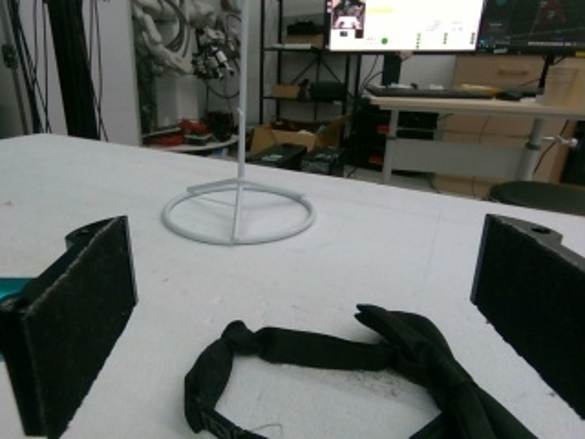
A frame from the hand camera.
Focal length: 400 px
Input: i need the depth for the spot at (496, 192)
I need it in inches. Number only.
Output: 46.8
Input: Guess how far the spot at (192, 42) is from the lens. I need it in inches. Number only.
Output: 111.5
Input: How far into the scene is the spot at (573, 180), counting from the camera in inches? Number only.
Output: 88.5
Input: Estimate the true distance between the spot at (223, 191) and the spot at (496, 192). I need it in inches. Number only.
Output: 39.9
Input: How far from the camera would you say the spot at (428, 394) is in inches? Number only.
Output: 7.0
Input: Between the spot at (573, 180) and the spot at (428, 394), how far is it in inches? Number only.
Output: 100.0
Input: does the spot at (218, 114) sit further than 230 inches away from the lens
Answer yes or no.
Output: No
